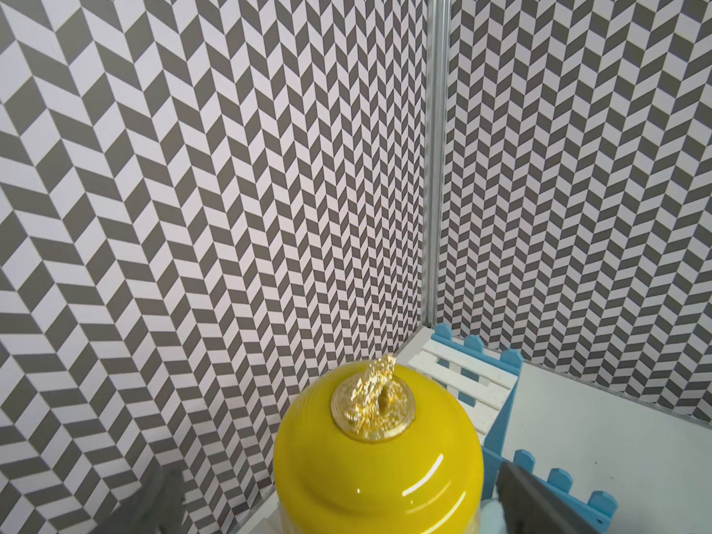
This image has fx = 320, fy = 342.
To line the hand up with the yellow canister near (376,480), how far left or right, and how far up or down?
27 mm right, then 64 mm down.

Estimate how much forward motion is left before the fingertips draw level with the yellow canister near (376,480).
Roughly 41 mm.

